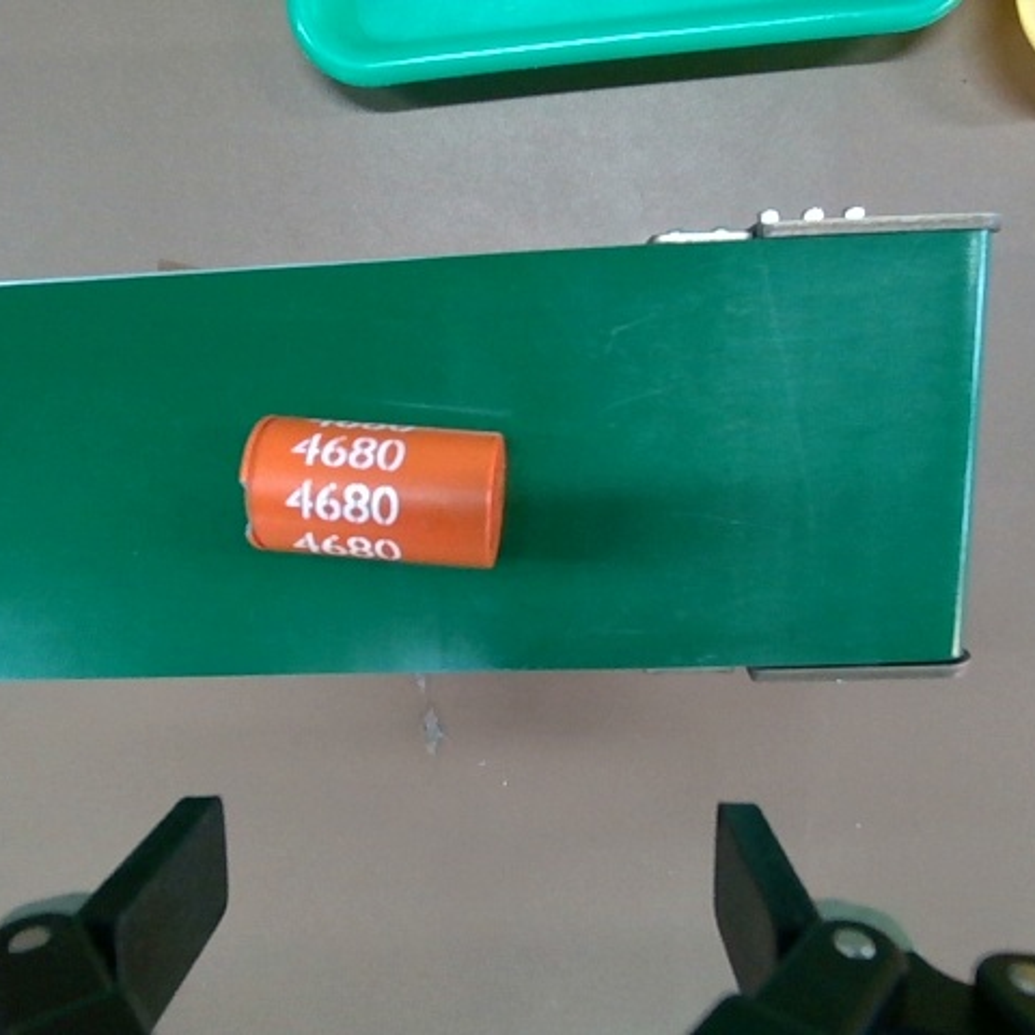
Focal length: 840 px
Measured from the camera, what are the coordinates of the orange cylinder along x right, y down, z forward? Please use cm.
[-6.1, -1.1, 25.5]
